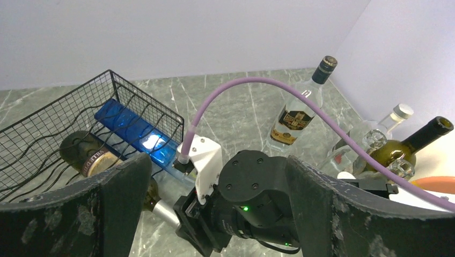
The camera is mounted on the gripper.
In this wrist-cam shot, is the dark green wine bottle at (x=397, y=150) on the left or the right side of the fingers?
right

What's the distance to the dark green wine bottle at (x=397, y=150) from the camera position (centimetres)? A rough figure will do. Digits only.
42

